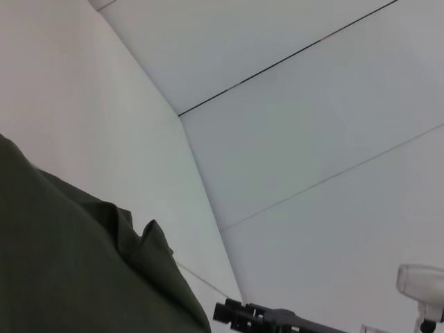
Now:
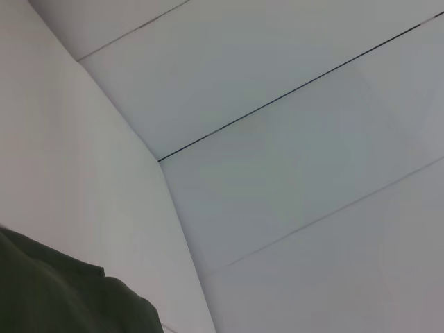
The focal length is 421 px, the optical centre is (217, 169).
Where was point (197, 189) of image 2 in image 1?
[217, 143]
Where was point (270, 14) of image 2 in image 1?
out of view
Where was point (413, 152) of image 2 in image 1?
[440, 104]
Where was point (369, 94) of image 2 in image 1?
[396, 45]
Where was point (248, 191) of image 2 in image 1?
[268, 146]
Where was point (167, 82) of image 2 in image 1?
[187, 33]
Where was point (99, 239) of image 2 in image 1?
[125, 185]
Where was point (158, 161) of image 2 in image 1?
[178, 115]
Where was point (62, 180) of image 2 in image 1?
[88, 126]
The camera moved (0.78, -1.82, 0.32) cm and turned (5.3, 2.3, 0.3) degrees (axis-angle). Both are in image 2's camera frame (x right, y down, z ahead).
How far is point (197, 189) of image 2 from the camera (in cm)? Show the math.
Match in image 1: (217, 143)
Lens distortion: small
Corrected for the turn = (217, 143) rotated by (-5.3, -2.3, -0.3) degrees = (200, 182)
Disparity in y = 182 - 189 = -7 px, too small to triangulate
Depth by eye ~ 114.9 cm
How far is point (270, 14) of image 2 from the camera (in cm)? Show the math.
Match in image 1: out of view, so can't triangulate
Depth by eye ~ 100.8 cm
